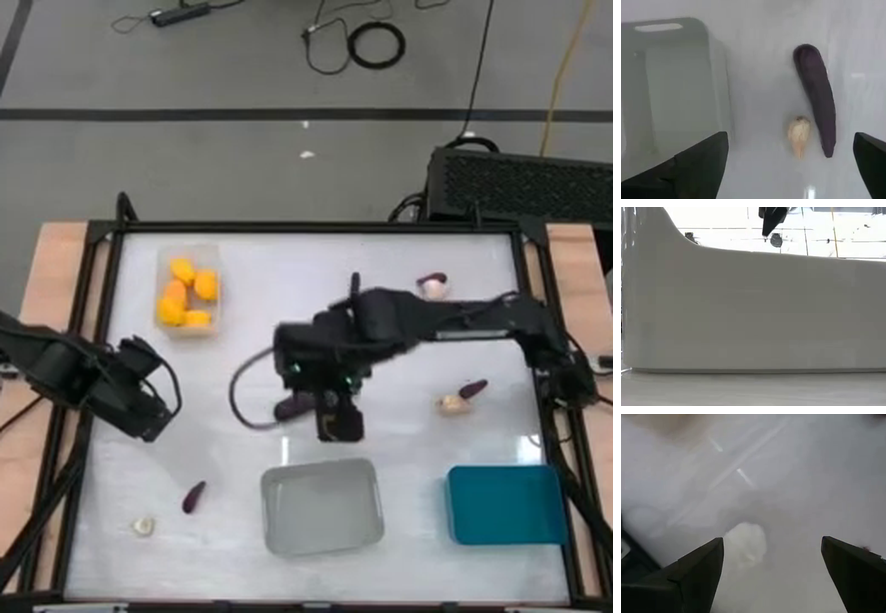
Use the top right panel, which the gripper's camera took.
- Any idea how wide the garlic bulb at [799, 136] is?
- Maybe 3 centimeters.
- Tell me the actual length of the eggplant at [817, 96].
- 15 centimeters end to end.
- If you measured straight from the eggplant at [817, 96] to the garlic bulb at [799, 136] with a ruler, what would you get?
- roughly 6 centimeters
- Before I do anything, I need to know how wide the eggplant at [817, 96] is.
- Just about 3 centimeters.
